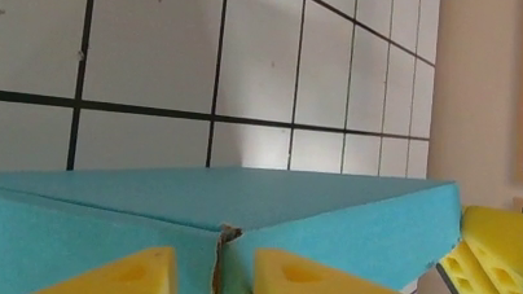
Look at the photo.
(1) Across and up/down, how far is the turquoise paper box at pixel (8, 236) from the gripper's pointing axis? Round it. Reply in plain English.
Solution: The in-plane displacement from the gripper axis to the turquoise paper box at pixel (8, 236) amounts to 5 cm left and 3 cm down.
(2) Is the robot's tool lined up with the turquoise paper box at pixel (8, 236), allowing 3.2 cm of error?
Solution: No.
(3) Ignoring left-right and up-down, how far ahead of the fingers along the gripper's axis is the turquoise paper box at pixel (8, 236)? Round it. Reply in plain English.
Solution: Ignoring sideways offset, the turquoise paper box at pixel (8, 236) is ahead of the fingertips along the approach axis by 4 cm.
